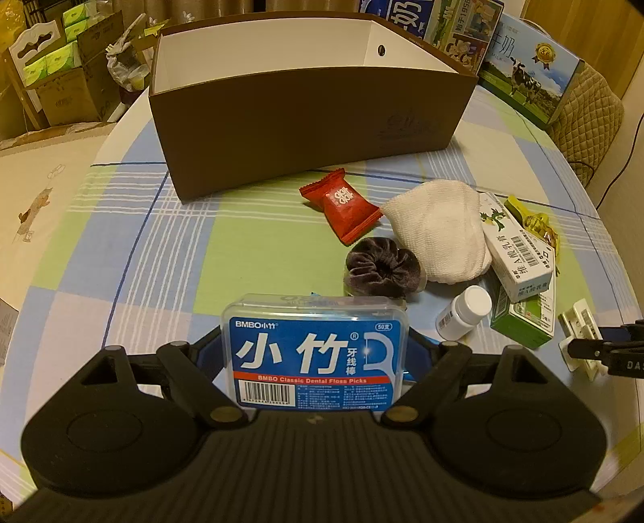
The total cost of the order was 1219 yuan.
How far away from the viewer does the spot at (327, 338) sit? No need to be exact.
5 inches
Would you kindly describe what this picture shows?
A black gripper holds a clear-lidded pack of dental floss picks above a table with a checked cloth, where a large open box, a small wrapped packet, a cloth, a bottle and several small cartons are lying.
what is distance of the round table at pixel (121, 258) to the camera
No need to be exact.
9 inches
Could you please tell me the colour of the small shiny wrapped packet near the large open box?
The small wrapped packet is red.
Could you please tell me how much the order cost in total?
1219 yuan
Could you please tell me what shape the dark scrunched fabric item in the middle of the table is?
It is roughly round, like a gathered ring.
